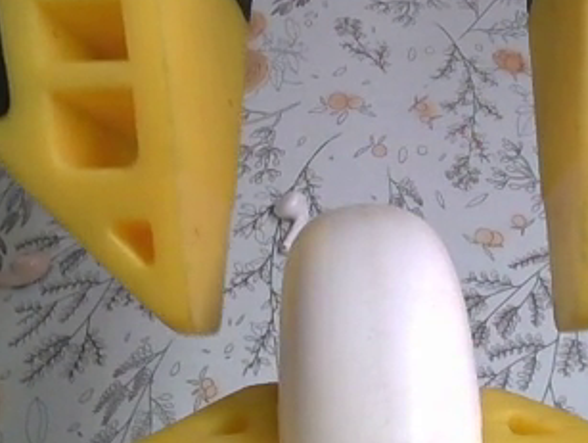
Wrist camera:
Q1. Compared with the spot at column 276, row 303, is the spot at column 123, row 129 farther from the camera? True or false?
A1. False

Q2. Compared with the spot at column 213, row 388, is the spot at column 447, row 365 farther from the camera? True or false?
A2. False

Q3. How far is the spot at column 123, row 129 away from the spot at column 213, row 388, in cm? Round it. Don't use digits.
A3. Twenty-four centimetres

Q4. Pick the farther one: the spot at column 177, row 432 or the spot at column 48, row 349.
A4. The spot at column 48, row 349

